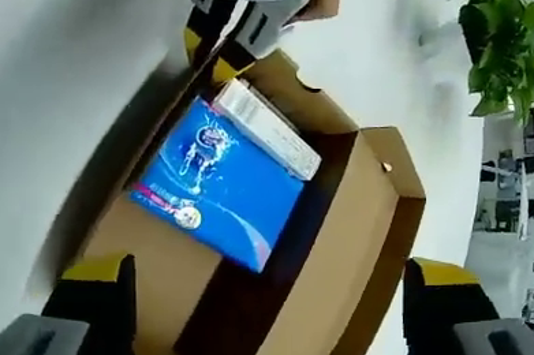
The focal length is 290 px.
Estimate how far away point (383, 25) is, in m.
0.512
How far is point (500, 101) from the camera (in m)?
0.460
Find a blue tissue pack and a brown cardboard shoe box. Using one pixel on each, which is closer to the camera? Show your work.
Blue tissue pack: at (208, 182), depth: about 22.0 cm
Brown cardboard shoe box: at (272, 342), depth: about 20.0 cm
Comparison: 20.0 < 22.0
Closer: brown cardboard shoe box
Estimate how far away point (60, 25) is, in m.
0.216
